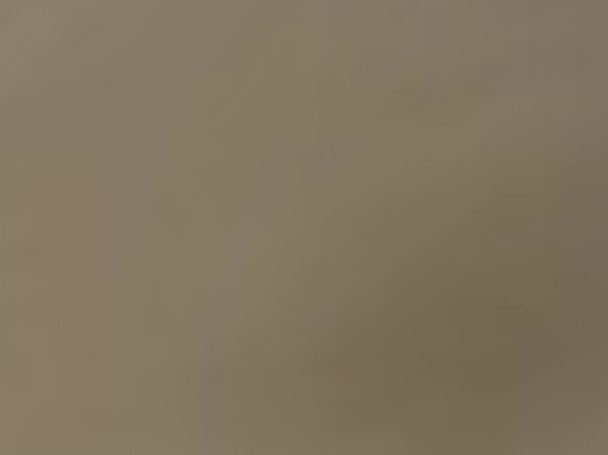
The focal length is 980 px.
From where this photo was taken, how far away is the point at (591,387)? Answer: The depth is 52.9 centimeters.
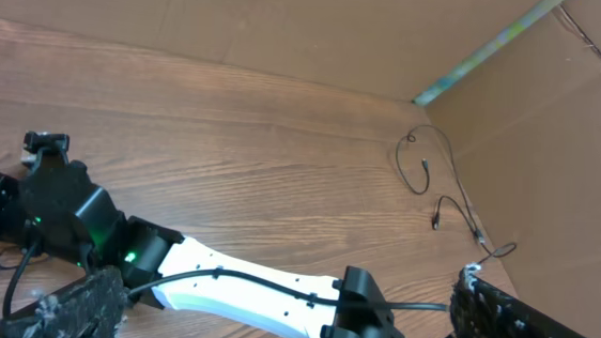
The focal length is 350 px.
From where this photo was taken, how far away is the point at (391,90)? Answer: The depth is 107.5 centimeters.
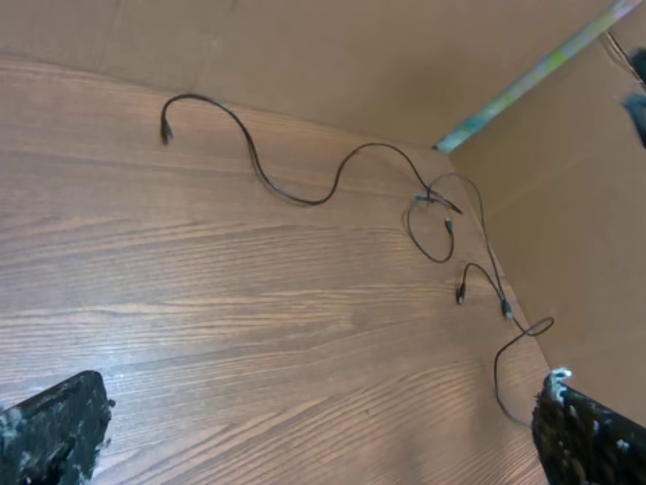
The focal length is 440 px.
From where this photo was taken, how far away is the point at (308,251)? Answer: The depth is 74.0 centimeters.
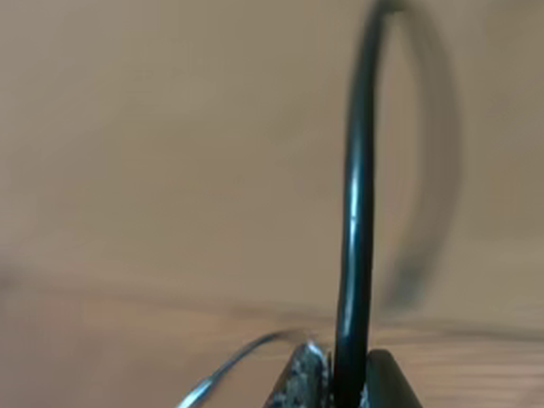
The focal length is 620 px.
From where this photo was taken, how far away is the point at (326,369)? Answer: The depth is 8.3 centimeters.
